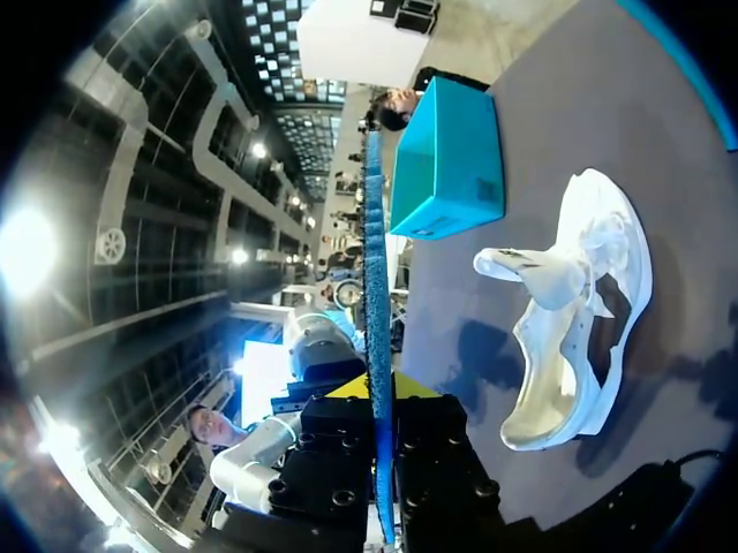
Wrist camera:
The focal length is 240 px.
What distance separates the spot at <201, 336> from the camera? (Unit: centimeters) about 466.7 centimeters
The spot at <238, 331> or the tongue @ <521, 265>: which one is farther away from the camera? the spot at <238, 331>
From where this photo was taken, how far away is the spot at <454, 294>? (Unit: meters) about 0.572 meters
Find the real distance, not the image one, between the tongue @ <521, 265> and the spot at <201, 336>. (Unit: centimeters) about 664.6 centimeters
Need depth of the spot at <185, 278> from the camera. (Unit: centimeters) about 404.1 centimeters
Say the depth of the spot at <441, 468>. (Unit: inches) about 2.1 inches
